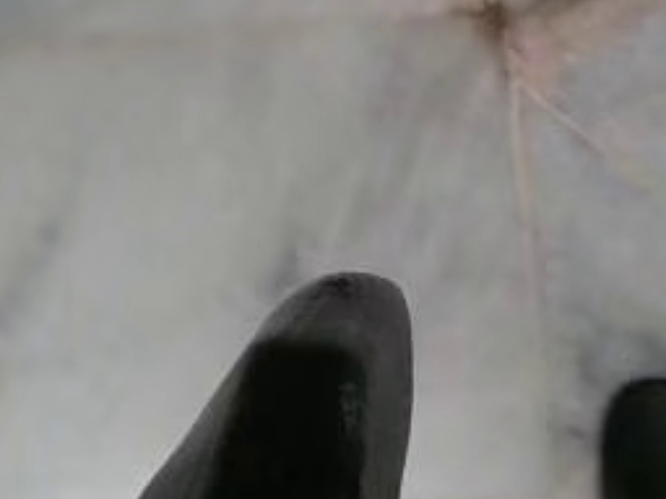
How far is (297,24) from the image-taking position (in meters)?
0.704

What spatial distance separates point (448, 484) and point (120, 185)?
29.2cm

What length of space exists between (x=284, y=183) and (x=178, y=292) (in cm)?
10.1

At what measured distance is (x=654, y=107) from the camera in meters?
0.657

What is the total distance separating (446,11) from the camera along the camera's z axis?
68.5 centimetres

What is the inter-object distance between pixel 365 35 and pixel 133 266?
0.709ft

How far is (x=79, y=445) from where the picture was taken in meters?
0.726

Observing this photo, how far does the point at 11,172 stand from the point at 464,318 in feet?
1.054

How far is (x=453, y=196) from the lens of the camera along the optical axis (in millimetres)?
678

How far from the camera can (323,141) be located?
696 mm

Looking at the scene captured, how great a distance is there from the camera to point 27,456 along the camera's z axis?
0.734 meters

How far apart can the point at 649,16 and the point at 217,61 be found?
28.5 cm

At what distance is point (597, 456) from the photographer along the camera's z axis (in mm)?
654

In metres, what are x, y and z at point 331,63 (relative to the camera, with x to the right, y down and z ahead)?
(0.001, -0.122, 0.698)

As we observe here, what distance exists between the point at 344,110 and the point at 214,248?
0.124 m

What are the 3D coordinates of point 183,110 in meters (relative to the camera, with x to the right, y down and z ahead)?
(-0.097, -0.092, 0.717)

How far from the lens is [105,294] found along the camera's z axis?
2.376ft

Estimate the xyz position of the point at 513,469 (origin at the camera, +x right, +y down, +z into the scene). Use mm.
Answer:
(116, 140, 664)
